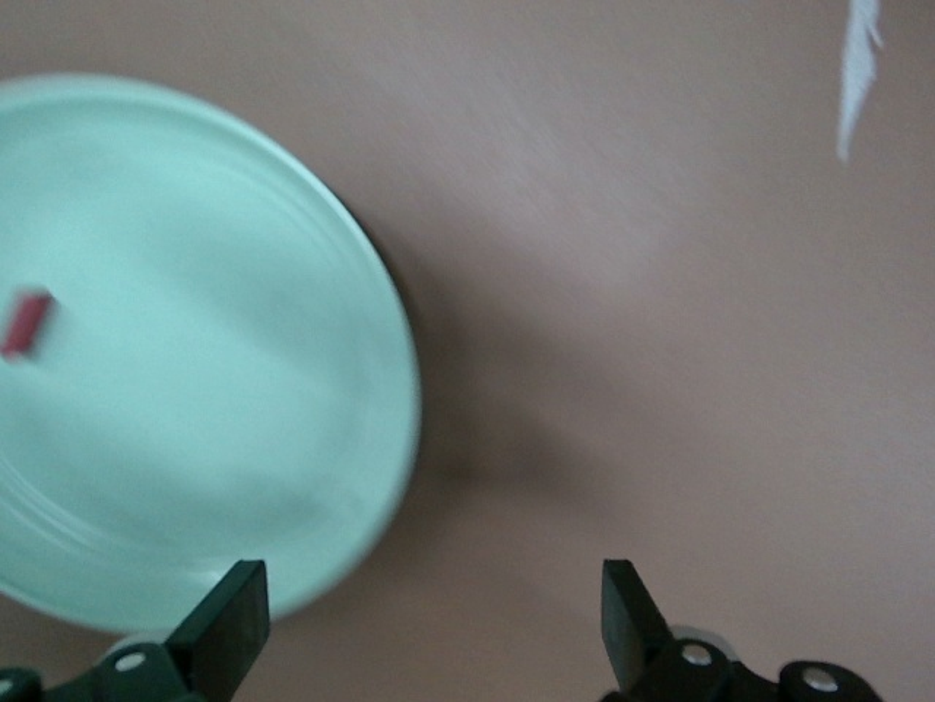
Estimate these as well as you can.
[request] How far to go forward till I'm level with the green plate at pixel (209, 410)?
[reply] 0.060m.
[request] Looking at the image, is the green plate situated on the gripper's left or right?
[reply] Going by the photo, left.
[request] Point the gripper at the green plate: going by the camera picture, up or down?
[reply] Direction: up.
